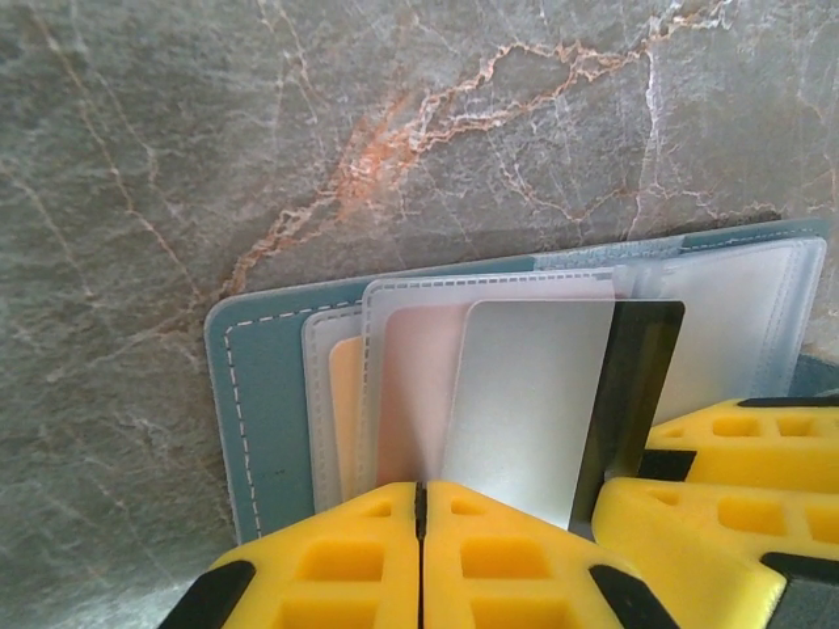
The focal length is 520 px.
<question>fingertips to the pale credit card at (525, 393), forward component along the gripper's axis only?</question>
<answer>1.2 centimetres</answer>
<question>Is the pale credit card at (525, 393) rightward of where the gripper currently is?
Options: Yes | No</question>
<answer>Yes</answer>
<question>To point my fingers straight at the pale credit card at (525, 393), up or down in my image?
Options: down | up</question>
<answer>up</answer>
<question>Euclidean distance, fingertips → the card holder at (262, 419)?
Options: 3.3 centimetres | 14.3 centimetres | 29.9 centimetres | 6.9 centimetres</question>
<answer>3.3 centimetres</answer>
